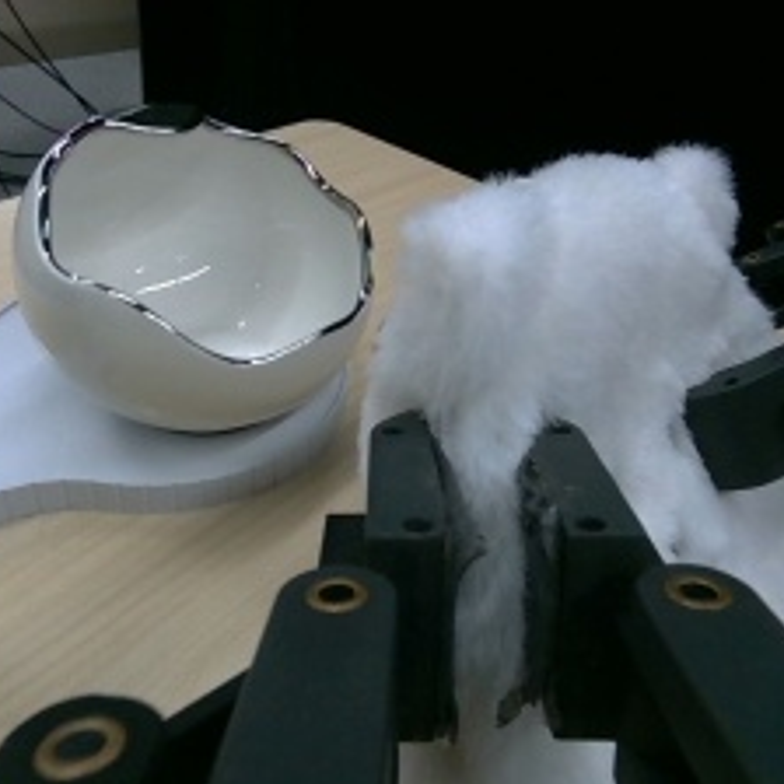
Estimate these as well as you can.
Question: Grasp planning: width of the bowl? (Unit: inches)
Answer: 4.8 inches

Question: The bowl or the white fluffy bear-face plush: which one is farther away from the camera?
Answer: The bowl

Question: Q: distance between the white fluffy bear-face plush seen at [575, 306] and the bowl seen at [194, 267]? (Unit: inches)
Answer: 9.7 inches

